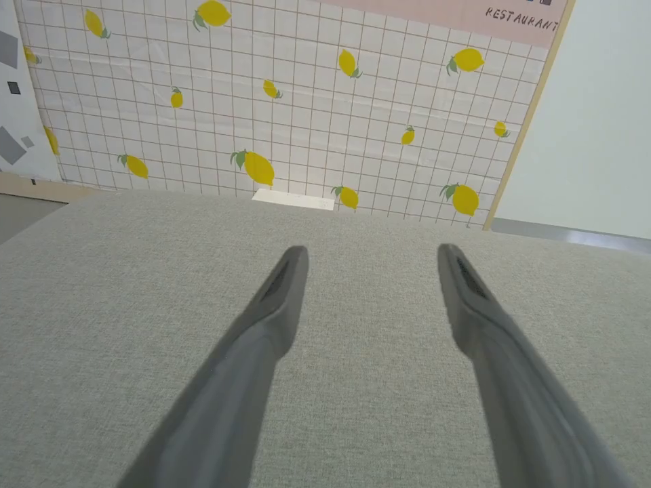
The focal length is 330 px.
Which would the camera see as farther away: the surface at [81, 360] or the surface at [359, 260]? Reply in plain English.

Farther: the surface at [359, 260]

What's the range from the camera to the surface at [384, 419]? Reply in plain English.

It's 21 cm away.

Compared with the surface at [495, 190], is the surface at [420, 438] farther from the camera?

no

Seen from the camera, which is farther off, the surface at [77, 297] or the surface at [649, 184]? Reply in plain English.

The surface at [649, 184] is farther.

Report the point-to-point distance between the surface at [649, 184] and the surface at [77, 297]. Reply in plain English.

Around 155 cm, point to point.

